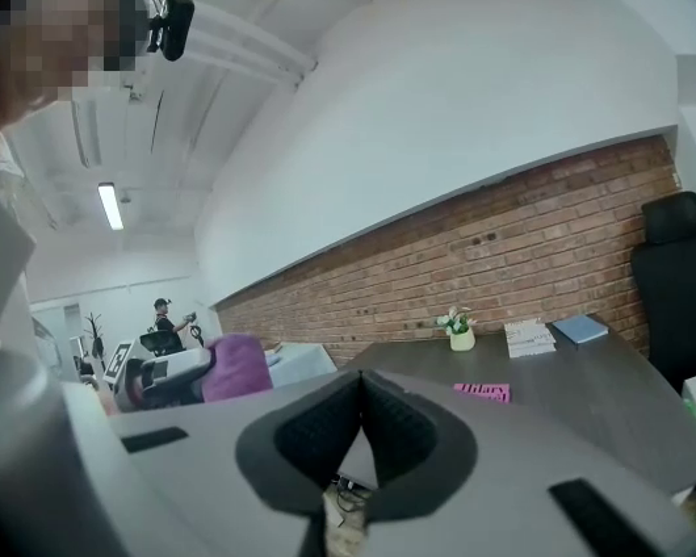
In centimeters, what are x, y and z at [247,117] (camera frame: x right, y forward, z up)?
(-107.6, 160.5, 166.6)

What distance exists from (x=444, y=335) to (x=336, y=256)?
0.83 metres

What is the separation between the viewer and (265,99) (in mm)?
1430

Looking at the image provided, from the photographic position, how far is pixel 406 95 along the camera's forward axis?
28.32 inches

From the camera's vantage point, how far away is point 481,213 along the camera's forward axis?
2.484 feet

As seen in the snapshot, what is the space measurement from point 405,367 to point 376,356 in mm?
234

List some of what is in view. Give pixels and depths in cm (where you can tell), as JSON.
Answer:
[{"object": "pink book", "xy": [483, 393]}, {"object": "cloth", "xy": [234, 367], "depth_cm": 19.1}, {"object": "person", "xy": [167, 325]}]

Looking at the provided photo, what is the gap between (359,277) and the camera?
4.107 ft

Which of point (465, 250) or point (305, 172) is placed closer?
point (465, 250)

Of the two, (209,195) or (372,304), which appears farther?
(209,195)

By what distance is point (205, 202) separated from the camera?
110.45 inches

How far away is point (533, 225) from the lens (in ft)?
2.04

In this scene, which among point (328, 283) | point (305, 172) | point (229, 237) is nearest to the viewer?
point (305, 172)

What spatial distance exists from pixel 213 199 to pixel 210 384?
321.5 centimetres

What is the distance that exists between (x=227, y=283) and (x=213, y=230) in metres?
0.88

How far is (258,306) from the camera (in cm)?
226.0

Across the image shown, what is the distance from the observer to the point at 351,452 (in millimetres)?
416

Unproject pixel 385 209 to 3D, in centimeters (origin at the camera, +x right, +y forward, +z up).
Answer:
(17.9, 91.1, 33.4)
